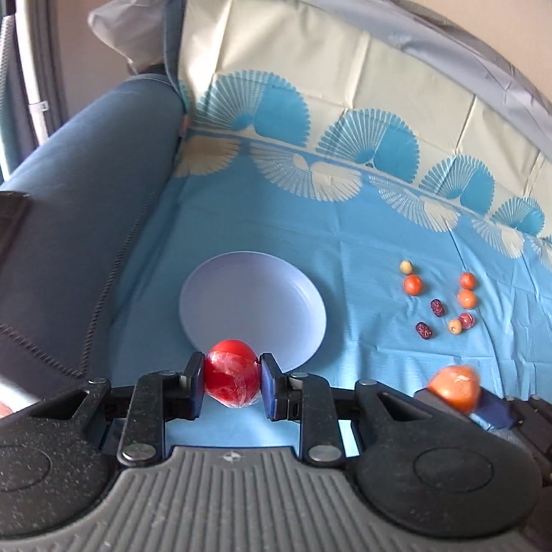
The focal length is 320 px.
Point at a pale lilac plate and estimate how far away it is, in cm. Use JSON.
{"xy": [243, 293], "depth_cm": 44.3}
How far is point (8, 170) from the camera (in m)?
0.66
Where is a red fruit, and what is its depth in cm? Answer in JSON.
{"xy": [232, 378], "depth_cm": 13.0}
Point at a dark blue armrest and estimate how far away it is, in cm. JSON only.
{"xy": [82, 221], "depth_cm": 33.0}
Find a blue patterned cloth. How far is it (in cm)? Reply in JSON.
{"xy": [350, 238], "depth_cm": 55.9}
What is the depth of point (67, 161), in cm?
34.8
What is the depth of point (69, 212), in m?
0.32
